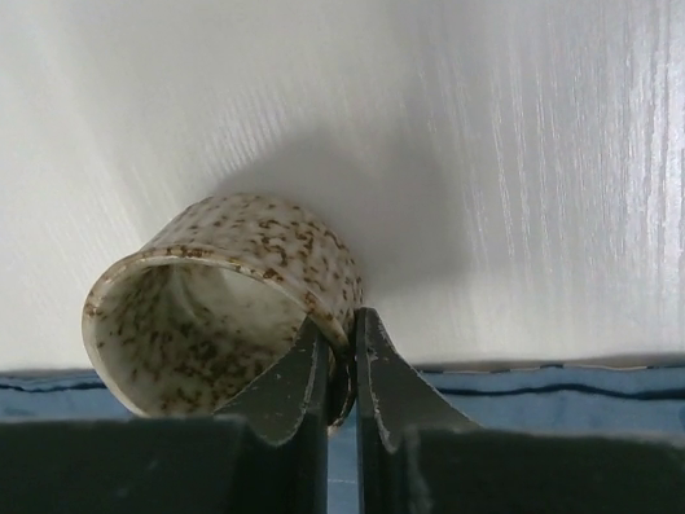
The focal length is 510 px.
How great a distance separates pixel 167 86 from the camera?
0.467 feet

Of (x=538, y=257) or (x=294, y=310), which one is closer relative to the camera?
(x=538, y=257)

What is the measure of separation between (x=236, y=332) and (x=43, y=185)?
85 millimetres

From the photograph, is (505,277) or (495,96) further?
(505,277)

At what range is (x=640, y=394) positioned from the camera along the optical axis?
14.3 centimetres

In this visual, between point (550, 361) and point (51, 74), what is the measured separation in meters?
0.17

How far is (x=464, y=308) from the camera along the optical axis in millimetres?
149

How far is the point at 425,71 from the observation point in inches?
4.67

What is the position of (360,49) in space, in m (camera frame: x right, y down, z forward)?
(0.004, -0.050, 0.121)

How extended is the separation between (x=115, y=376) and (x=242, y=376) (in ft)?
0.12

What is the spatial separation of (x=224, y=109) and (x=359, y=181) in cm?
4.2

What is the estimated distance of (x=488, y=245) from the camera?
0.14 m

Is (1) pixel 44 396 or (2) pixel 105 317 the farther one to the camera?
(1) pixel 44 396

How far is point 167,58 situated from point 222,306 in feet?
0.25

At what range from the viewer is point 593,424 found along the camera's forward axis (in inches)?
6.06

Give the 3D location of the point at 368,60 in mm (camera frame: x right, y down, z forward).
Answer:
(6, -48, 121)

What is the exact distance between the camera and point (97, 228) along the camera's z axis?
0.18 metres

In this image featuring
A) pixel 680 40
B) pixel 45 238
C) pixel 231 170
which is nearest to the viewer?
pixel 680 40

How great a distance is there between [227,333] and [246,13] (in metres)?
0.10

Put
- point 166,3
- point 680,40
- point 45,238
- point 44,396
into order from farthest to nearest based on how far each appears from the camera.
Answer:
point 44,396, point 45,238, point 166,3, point 680,40

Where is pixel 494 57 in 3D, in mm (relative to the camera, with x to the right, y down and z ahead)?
(34, -45, 112)

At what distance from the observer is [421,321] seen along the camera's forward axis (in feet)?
0.51

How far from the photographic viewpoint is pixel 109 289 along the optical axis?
0.408 ft
